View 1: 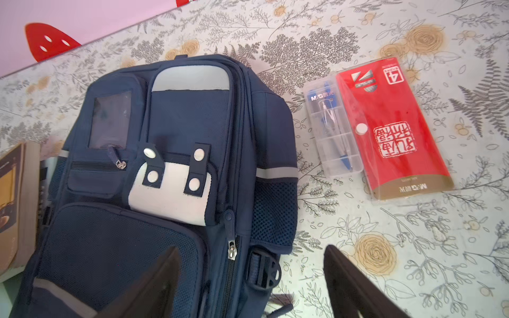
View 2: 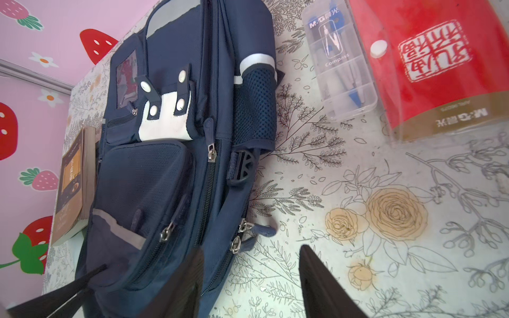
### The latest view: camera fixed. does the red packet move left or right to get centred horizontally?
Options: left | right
left

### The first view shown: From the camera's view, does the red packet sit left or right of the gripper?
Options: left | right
right

